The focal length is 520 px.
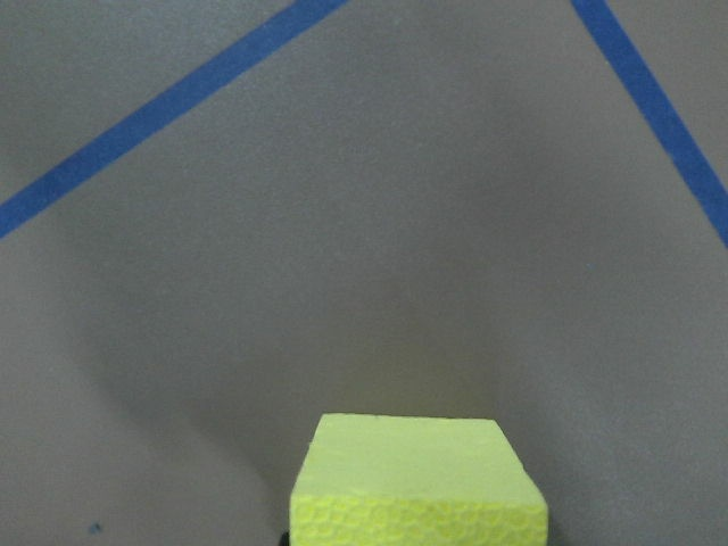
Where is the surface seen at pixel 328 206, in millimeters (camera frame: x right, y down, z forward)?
(-13, -22, 182)

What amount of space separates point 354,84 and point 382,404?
0.366 feet

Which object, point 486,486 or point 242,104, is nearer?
point 486,486

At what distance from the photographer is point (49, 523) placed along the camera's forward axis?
0.192m

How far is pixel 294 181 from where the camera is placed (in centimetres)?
18.2

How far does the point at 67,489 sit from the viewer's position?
191 mm

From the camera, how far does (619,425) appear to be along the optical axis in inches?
7.19

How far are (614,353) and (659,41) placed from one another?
10.6cm

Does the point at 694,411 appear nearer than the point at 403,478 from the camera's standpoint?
No

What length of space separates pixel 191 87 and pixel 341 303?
0.299ft

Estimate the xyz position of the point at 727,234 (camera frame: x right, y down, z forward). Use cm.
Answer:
(12.3, -1.2, 17.8)

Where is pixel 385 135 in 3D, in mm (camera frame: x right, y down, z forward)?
(7, -46, 180)

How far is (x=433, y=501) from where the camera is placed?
0.382ft

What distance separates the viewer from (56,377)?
18.9 cm

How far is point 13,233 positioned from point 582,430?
0.213m

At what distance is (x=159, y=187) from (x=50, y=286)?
2.11 inches

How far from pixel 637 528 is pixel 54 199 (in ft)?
0.777

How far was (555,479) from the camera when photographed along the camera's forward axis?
184 mm

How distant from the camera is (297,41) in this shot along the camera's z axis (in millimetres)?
179

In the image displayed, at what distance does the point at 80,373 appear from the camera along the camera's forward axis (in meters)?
0.189

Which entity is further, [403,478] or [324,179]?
[324,179]
